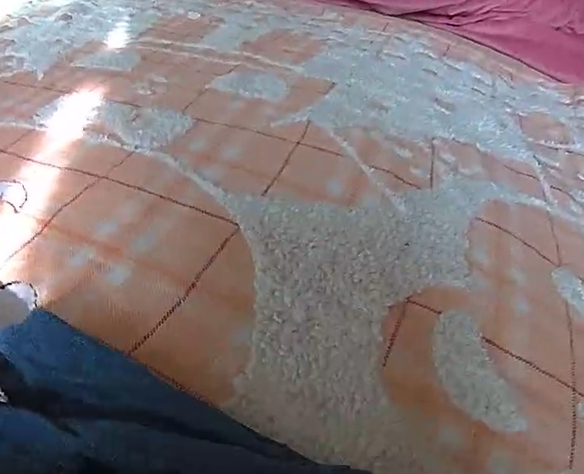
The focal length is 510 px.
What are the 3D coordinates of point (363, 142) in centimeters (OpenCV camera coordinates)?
(4.2, -5.5, 28.7)

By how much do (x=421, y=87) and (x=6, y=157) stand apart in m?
0.30

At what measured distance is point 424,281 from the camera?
0.20m

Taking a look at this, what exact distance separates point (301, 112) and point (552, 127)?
0.22 metres

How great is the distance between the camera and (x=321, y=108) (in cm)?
32.1

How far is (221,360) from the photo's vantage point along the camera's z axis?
0.16m

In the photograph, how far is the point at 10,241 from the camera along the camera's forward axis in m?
0.20

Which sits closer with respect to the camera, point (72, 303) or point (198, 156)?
point (72, 303)

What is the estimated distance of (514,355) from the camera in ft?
0.58

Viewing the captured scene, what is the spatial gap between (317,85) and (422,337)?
227 millimetres

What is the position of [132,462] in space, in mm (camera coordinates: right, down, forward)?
(-38, 54, 108)

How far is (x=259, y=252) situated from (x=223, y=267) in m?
0.02

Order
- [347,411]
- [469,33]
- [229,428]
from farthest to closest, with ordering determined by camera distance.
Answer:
[469,33], [347,411], [229,428]

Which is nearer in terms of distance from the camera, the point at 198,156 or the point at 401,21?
the point at 198,156

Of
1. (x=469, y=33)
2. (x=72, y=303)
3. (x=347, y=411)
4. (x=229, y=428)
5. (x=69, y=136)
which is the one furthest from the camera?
(x=469, y=33)

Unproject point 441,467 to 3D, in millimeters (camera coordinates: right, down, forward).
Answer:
(47, 66, 136)

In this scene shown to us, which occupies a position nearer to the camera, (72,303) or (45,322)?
(45,322)

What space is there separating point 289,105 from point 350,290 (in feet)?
0.55

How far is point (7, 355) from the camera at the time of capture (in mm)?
120

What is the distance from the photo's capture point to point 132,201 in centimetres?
22.2

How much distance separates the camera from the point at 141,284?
0.18 meters

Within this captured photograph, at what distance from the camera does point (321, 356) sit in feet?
0.54

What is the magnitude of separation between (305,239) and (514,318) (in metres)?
0.09
